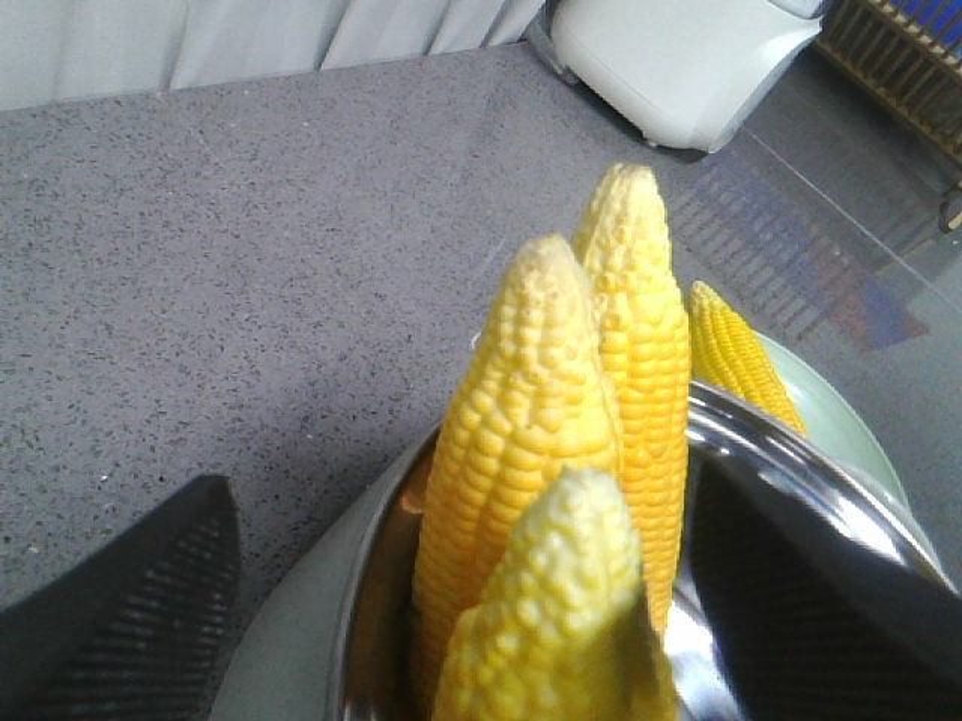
[request] Moving forward 14 cm along where it's aimed, does the hand stay short of the corn located at (623, 247)? Yes or no?
[reply] No
[request] Determine whether the gripper is lined up with the corn located at (623, 247) to a tolerance of 3 cm. Yes or no?
[reply] No
